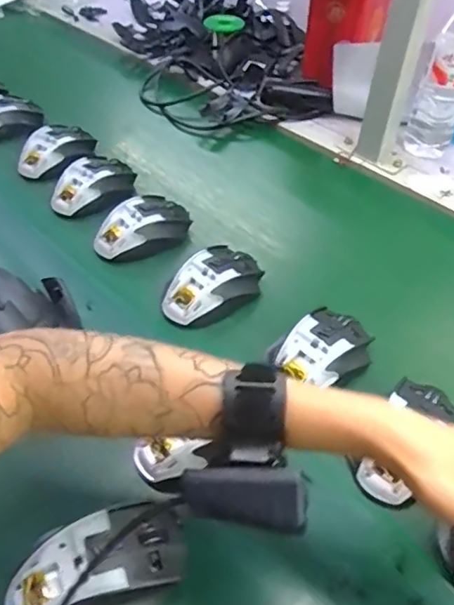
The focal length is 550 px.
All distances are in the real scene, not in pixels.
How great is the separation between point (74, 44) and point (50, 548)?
1.043 m

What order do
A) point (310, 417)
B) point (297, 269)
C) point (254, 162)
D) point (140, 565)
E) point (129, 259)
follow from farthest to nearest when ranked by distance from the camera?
point (297, 269)
point (254, 162)
point (129, 259)
point (140, 565)
point (310, 417)

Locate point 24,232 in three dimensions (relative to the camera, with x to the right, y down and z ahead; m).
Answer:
(-0.246, -0.085, 0.660)

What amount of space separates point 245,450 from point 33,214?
481mm

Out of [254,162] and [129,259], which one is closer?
[129,259]

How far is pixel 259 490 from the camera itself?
1.000 ft

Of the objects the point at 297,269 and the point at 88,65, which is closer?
the point at 297,269

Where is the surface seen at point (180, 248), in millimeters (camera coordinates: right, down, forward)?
(-55, -64, 650)

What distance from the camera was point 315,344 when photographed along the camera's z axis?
1.645ft

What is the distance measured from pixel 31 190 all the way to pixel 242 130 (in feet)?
1.047

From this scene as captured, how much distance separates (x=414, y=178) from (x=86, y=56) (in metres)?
0.762

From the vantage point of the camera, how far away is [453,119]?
0.732 meters

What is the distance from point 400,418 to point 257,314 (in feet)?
2.266

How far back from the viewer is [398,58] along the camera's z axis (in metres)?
0.657

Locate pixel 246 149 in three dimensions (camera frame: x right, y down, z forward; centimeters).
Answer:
(2.8, -22.8, 81.1)

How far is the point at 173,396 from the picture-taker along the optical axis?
0.316 meters

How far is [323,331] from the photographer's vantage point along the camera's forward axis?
50.6 cm

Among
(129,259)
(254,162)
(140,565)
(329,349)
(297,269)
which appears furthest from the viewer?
(297,269)

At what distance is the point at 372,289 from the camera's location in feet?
3.214

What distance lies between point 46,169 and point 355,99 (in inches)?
18.13

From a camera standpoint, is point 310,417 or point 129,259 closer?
point 310,417

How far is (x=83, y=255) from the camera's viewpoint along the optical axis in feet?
2.024

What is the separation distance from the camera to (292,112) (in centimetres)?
84.9
